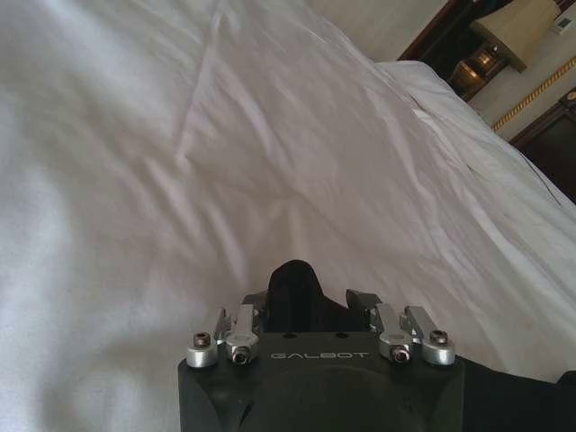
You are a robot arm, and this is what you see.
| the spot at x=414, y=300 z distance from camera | 35.6 centimetres |
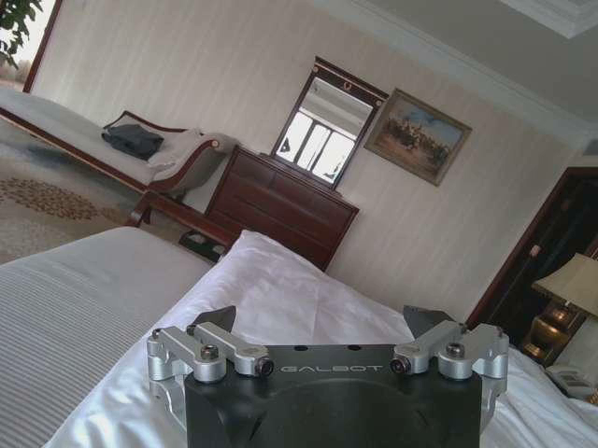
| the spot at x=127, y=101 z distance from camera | 347.0 centimetres |
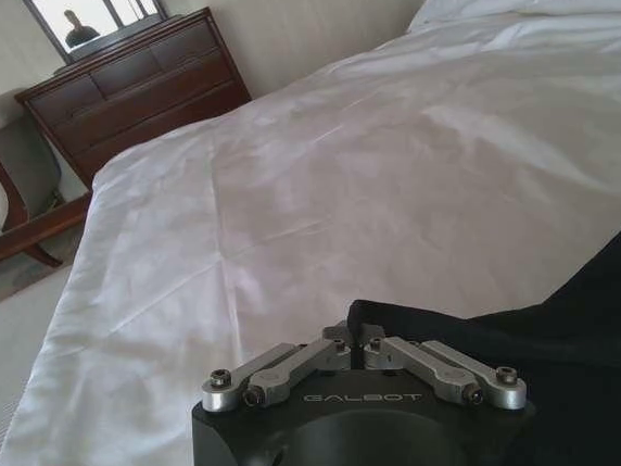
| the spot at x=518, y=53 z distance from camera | 78.2 centimetres |
